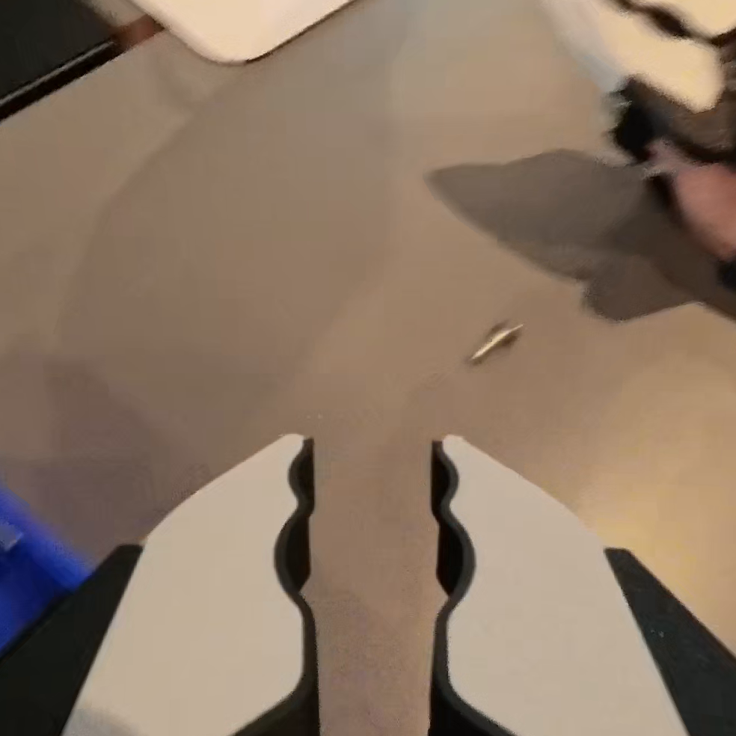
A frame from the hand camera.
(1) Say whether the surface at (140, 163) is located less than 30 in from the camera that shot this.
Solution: yes
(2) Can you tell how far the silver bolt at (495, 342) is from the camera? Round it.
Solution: 14 in
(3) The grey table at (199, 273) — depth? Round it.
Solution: 15 in
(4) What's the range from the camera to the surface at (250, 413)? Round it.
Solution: 13 in
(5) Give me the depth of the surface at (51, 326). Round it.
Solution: 14 in
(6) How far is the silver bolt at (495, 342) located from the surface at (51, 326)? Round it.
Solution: 10 in
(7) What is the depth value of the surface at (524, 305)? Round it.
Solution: 15 in
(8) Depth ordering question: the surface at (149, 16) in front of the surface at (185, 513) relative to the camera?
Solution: no
